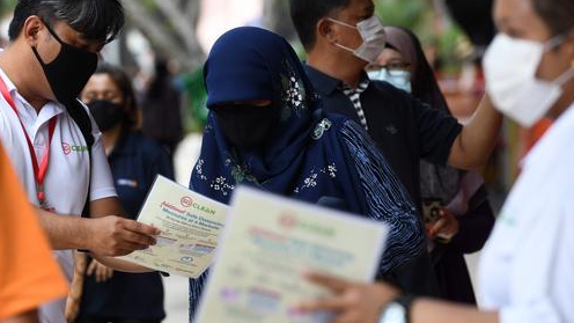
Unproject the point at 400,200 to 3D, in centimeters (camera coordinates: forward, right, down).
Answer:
(746, 33, 11)

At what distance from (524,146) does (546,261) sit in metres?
19.5

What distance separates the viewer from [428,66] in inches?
429

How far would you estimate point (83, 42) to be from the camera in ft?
24.5

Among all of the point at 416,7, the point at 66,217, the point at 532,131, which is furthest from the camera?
the point at 416,7

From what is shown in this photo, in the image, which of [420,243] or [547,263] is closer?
[547,263]

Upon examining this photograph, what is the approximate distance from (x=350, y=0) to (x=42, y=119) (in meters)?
2.03

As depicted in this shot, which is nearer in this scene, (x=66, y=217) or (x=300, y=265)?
(x=300, y=265)

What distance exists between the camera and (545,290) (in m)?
4.27

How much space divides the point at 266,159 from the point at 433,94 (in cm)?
348

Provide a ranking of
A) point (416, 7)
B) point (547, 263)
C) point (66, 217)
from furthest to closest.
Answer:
1. point (416, 7)
2. point (66, 217)
3. point (547, 263)

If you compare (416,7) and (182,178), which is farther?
(416,7)

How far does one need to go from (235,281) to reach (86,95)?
806cm

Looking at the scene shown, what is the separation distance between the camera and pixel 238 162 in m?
7.45

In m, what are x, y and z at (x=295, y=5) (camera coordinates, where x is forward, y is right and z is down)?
(9.24, 0.03, -0.56)

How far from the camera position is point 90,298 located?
11.2 metres

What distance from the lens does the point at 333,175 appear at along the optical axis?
736 cm

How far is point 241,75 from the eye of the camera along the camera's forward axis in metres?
7.12

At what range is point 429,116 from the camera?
9.10m

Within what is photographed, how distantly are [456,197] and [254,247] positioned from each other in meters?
6.05

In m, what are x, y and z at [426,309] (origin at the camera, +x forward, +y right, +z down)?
(4.60, 0.25, 0.26)

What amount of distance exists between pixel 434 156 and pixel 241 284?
4390 millimetres

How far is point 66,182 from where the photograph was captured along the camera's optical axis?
7298 mm
